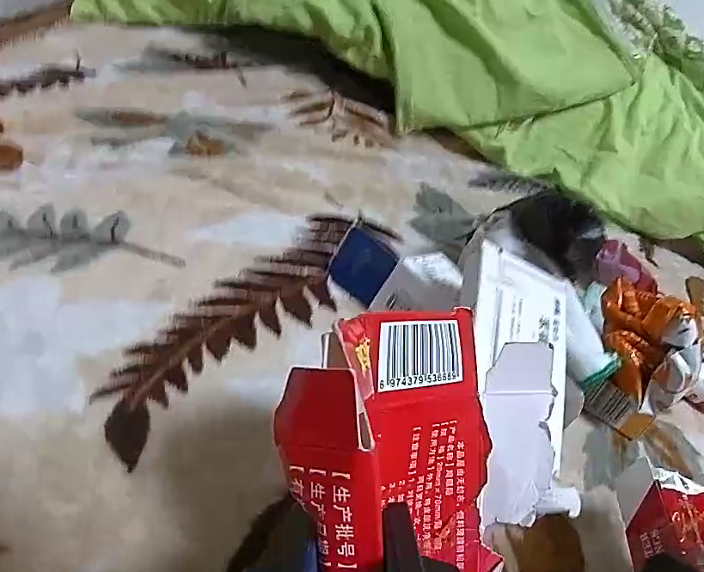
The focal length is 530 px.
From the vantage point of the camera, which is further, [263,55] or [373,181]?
[263,55]

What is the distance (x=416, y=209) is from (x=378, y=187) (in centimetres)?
3.4

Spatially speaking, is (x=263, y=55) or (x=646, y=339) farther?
(x=263, y=55)

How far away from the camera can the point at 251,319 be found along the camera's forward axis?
9.48 inches

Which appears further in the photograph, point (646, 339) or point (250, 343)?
point (646, 339)

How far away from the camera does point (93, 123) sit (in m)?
0.351

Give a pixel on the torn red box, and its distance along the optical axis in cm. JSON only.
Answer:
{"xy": [397, 446], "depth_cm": 11.6}

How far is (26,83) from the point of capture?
39.2cm

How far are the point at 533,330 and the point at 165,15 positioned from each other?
0.567m

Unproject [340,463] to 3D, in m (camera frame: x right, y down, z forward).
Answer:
(-0.002, 0.033, 0.096)

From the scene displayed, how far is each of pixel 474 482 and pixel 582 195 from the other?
54.3 cm

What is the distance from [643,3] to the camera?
0.660 m

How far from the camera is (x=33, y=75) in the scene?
16.11 inches

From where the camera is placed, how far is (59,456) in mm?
151

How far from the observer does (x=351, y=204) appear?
0.363m

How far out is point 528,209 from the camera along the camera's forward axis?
10.36 inches

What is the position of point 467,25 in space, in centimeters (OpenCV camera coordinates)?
(11.6, -27.6, 49.5)

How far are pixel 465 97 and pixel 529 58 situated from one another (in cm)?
9.5
